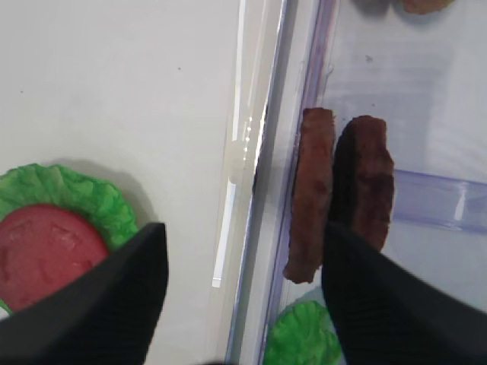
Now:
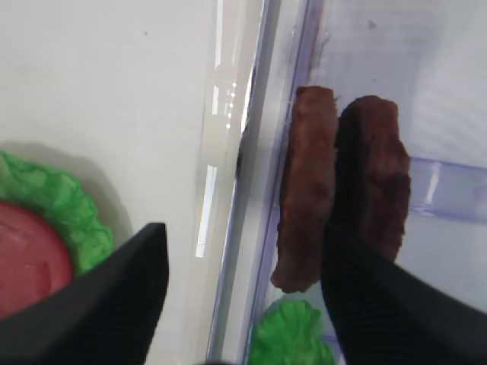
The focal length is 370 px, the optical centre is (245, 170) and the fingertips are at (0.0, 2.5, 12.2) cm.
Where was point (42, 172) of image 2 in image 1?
[91, 182]
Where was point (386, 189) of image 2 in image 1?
[374, 186]
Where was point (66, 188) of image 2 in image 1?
[110, 197]
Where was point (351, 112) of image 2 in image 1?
[349, 129]
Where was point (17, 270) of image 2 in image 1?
[66, 267]
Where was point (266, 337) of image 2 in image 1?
[281, 337]
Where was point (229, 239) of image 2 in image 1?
[247, 246]
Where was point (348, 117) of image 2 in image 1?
[347, 133]
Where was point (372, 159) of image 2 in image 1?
[362, 163]
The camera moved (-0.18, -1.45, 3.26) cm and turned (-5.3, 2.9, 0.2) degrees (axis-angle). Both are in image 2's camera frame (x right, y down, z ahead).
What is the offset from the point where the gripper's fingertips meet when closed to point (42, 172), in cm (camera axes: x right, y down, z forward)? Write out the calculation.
Same point in image 1: (91, 182)
Lens distortion: small
With the camera's turn undone = (91, 182) rotated by (5.3, -2.9, -0.2) degrees = (68, 148)
Parallax in x = 68 - 42 = 26 px
Pixels from centre = 68 - 245 = -177 px
Depth = (focal length * move right - pixels from centre * move ahead) / parallax = (370 * (-0.18) - (-177) * 3.26) / 26 = (-66.6 - (-577.02)) / 26 = 510.42 / 26 = 19.6 cm
Right of the camera ≈ -10.6 cm
Down from the camera ≈ 0.1 cm
Offset = (right, down, depth) - fingertips = (-10.6, 0.1, 19.6) - (0.0, 2.5, 12.2) = (-10.6, -2.4, 7.4) cm
Between the fingers? no
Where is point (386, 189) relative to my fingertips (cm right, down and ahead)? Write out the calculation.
Same point in image 1: (374, 186)
Lens distortion: small
With the camera's turn undone = (374, 186) rotated by (5.3, -2.9, -0.2) degrees = (353, 151)
Parallax in y = 151 - 189 = -38 px
Pixels from centre = 151 - 170 = -19 px
Depth = (focal length * move down - pixels from centre * move ahead) / parallax = (370 * (-1.45) - (-19) * 3.26) / (-38) = (-536.5 - (-61.94)) / (-38) = -474.56 / (-38) = 12.5 cm
Right of the camera = (x - centre x) * depth / focal length = (386 - 245) * 12.5 / 370 = 4.8 cm
Down from the camera = (y - centre y) * depth / focal length = (189 - 170) * 12.5 / 370 = 0.6 cm
Offset = (right, down, depth) - fingertips = (4.8, 0.6, 12.5) - (0.0, 2.5, 12.2) = (4.8, -1.9, 0.3) cm
Between the fingers? maybe
